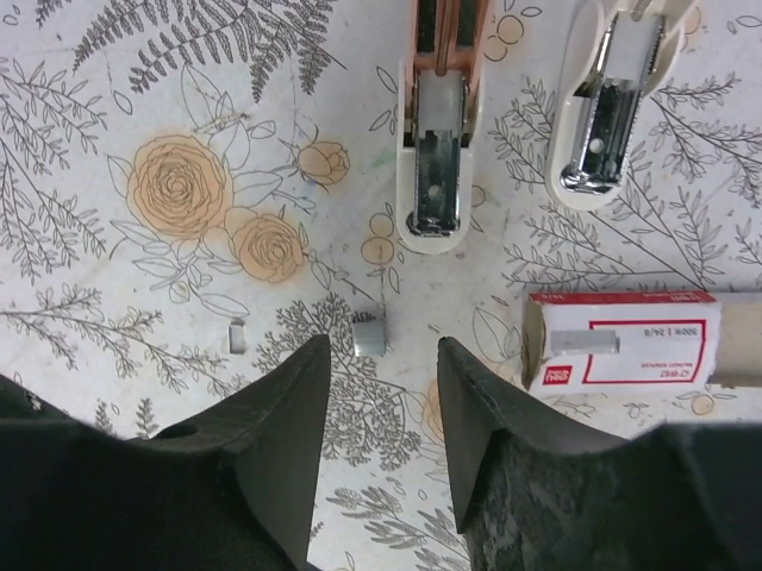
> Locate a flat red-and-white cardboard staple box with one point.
x=625, y=340
